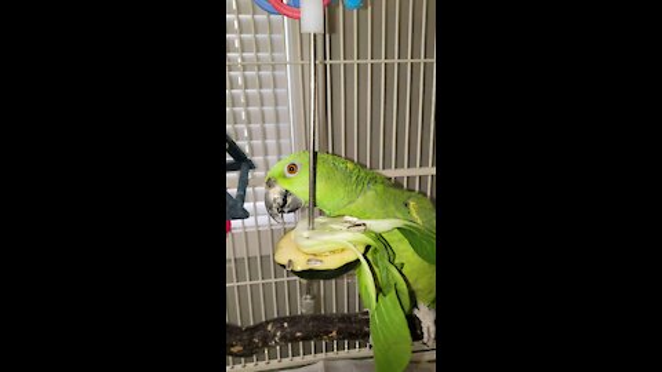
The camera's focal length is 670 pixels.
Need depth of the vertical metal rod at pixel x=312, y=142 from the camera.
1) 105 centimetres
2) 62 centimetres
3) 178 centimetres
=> 2
